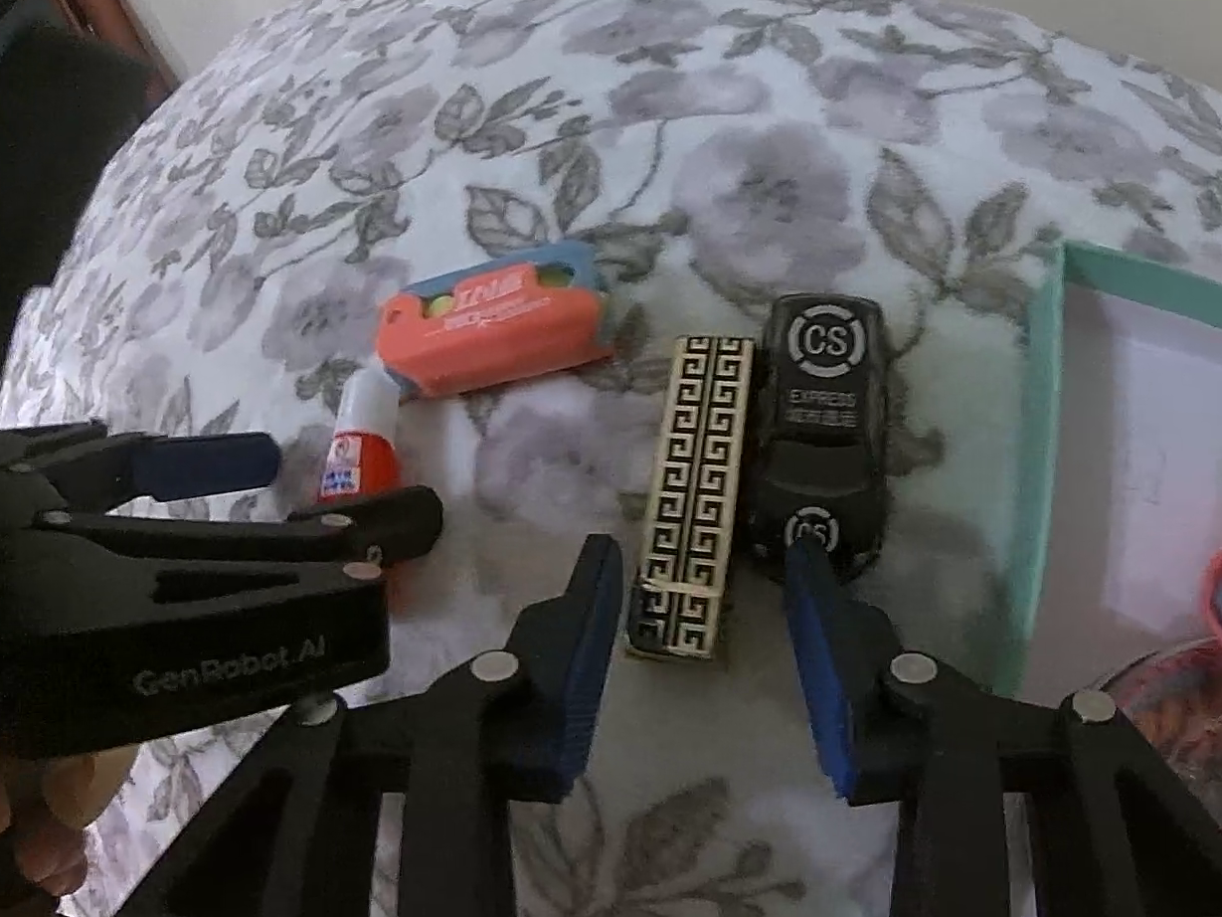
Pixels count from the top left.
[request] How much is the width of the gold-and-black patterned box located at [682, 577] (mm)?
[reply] ~19 mm
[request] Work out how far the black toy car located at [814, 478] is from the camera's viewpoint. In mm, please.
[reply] ~130 mm
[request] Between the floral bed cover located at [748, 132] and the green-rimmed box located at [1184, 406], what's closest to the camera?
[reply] the green-rimmed box
